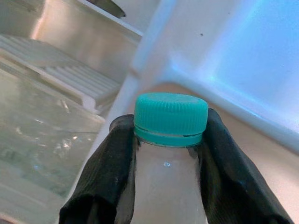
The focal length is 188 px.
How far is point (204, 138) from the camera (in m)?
0.075
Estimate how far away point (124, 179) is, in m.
0.058
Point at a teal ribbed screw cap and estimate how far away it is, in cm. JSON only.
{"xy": [170, 119], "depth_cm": 6.8}
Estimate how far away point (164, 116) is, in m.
0.069
